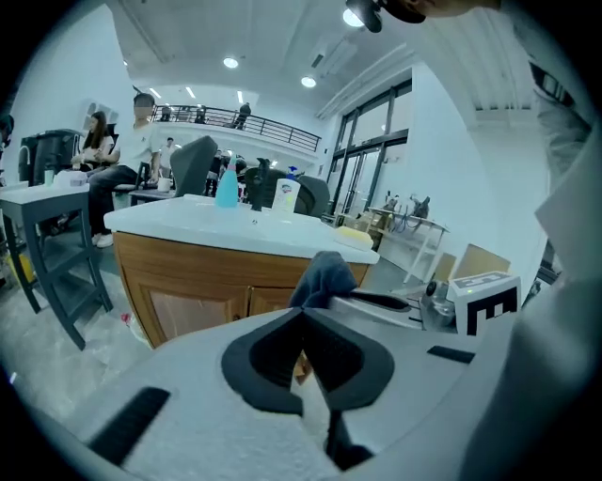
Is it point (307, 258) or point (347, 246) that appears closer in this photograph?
point (307, 258)

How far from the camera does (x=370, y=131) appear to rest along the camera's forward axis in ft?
11.10

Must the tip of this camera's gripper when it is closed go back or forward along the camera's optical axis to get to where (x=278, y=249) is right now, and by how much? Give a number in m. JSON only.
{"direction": "forward", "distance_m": 0.143}

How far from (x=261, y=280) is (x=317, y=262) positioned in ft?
0.48

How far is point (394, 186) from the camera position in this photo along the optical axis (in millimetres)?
2689

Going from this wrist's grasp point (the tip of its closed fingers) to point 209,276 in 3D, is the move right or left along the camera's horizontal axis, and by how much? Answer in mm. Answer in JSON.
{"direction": "left", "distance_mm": 177}

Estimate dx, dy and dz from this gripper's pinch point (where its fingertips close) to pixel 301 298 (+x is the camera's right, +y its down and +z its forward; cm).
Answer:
(-0.8, 2.0, 5.4)

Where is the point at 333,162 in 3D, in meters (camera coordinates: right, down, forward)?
(1.273, -3.006, 5.135)

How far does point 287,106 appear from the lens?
4542 millimetres

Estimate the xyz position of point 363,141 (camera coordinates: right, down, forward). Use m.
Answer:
(1.888, -2.936, 3.609)

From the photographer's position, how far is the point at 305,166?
5755 mm

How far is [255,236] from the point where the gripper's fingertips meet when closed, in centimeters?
17.2

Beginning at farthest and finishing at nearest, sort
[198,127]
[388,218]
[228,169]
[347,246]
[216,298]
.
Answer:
[198,127], [388,218], [228,169], [347,246], [216,298]

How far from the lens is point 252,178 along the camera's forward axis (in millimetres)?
798

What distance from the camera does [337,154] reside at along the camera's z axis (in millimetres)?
4817

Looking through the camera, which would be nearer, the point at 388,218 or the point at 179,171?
the point at 179,171

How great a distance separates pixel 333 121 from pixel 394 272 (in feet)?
19.49

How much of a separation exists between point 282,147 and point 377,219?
4909 millimetres

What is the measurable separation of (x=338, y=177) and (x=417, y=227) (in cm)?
381.2

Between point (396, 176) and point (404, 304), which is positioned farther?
point (396, 176)

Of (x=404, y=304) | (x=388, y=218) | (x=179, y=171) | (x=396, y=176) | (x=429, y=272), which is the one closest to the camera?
(x=404, y=304)

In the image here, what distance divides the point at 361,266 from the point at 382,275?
1466 mm

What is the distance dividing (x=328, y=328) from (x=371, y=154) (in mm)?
4585

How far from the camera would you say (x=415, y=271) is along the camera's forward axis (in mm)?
1677

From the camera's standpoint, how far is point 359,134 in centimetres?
380.8

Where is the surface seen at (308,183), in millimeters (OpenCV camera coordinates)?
(74, -579, 1446)

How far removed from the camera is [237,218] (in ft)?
1.14
